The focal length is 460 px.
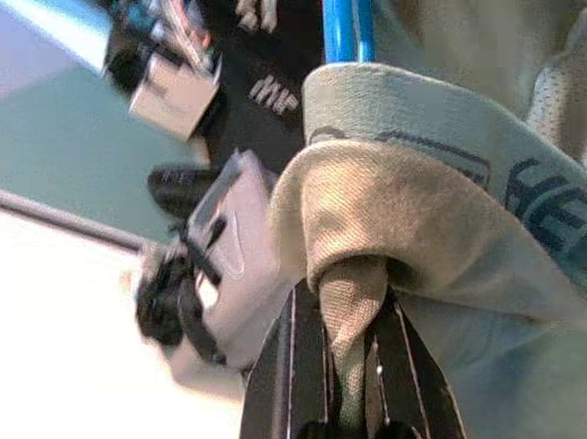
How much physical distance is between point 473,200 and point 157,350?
122.5cm

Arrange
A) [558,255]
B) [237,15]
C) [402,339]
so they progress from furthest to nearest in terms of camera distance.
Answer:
1. [237,15]
2. [558,255]
3. [402,339]

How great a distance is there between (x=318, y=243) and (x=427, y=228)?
0.020 metres

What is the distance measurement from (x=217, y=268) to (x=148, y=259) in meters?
0.194

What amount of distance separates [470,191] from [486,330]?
1.72 inches

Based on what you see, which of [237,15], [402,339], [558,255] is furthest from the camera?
[237,15]

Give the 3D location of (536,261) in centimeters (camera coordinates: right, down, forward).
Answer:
(5.1, 0.9, 9.4)

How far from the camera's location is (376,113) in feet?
0.267

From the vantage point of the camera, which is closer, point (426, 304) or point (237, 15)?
point (426, 304)

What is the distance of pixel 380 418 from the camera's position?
0.226ft

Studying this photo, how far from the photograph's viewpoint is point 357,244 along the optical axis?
78 mm

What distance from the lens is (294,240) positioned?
0.093m

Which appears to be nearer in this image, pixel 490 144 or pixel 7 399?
pixel 490 144

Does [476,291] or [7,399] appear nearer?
[476,291]

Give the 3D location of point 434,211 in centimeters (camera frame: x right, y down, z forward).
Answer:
(2.6, -0.1, 8.3)

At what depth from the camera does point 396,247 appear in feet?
0.264

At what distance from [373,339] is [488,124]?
47 mm

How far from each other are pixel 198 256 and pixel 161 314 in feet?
0.560

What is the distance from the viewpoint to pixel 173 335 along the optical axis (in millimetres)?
1129

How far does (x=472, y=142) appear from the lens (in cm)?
8.8

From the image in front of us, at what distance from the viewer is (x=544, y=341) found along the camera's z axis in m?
0.126

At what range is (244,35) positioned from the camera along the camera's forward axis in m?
0.788

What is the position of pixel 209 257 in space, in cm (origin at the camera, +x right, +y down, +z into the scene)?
(-21.3, 9.7, 117.2)
